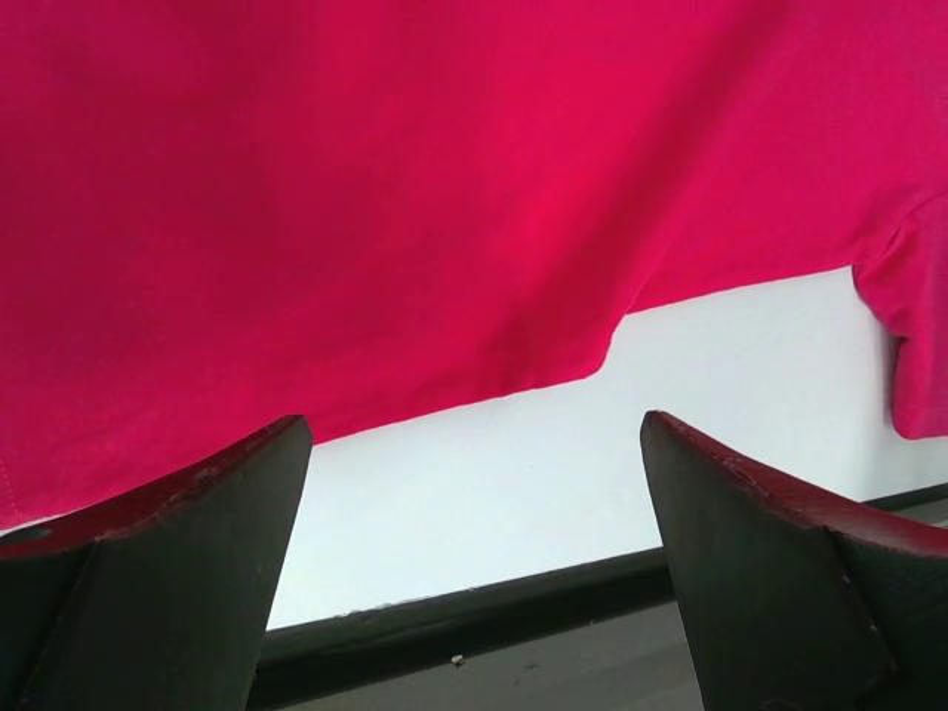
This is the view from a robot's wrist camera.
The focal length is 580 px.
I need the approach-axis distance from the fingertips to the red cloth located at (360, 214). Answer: The red cloth located at (360, 214): 7.2 centimetres.
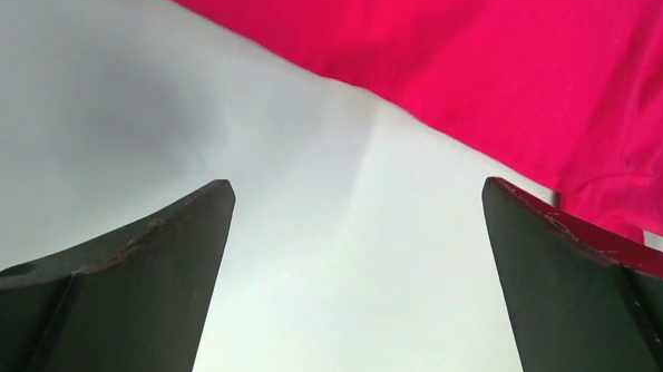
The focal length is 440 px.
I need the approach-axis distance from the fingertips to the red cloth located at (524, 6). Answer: The red cloth located at (524, 6): 13.6 centimetres.
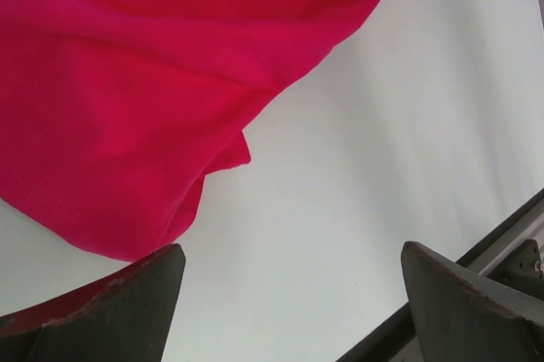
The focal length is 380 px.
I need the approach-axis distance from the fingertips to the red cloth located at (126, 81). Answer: The red cloth located at (126, 81): 11.6 centimetres.
